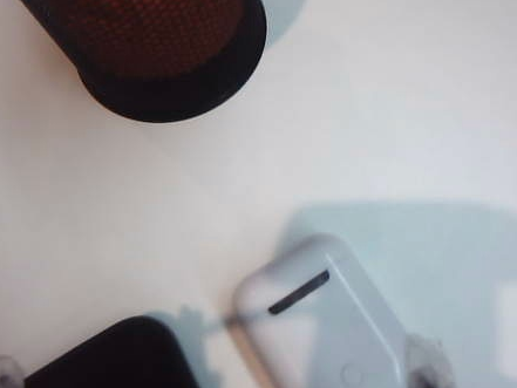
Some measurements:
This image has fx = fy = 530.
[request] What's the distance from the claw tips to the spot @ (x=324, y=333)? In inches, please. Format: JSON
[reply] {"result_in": 3.0}
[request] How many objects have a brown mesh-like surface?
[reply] One
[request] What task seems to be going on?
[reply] The gripper seems to be reaching for the white rounded object with a dark slot.
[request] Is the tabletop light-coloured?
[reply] Yes, it is whitish.
